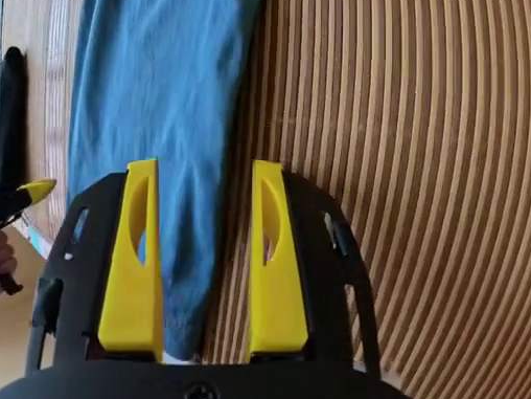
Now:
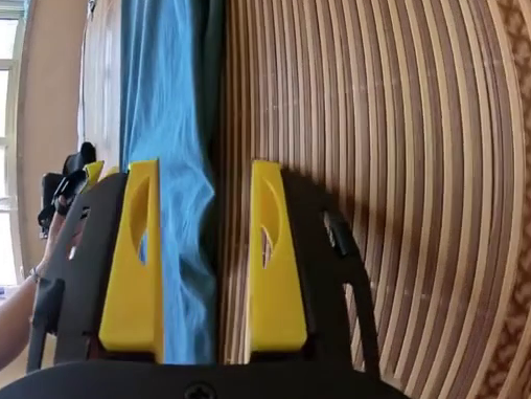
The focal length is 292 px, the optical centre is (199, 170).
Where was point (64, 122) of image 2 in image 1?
out of view
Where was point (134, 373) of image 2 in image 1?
on the gripper
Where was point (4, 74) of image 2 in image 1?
out of view
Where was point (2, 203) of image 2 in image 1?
out of view
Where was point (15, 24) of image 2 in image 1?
out of view
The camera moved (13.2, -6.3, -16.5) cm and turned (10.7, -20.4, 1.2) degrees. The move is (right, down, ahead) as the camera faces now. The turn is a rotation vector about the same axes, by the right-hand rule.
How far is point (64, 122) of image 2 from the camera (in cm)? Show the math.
Match in image 1: out of view, so can't triangulate
Depth ~ 137.1 cm
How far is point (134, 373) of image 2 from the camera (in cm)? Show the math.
Match in image 1: it moves with the camera, so can't triangulate
Depth ~ 4.7 cm
